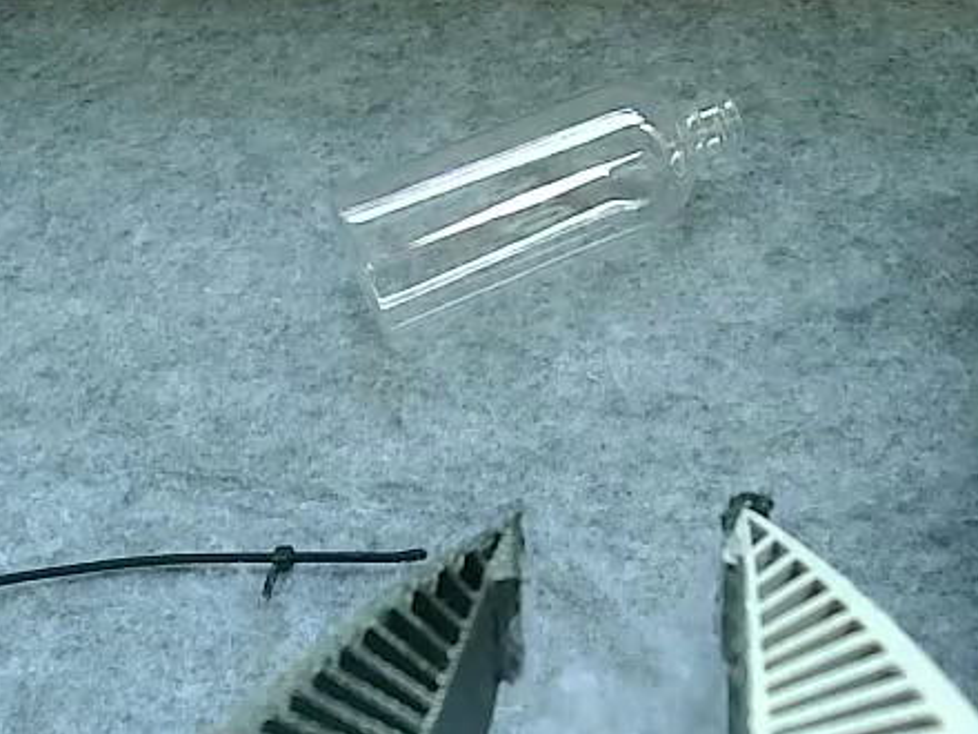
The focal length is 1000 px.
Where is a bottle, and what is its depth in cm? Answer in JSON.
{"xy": [450, 225], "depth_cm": 29.0}
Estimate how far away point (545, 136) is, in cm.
30.7
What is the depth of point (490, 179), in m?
0.298
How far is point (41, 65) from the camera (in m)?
0.349
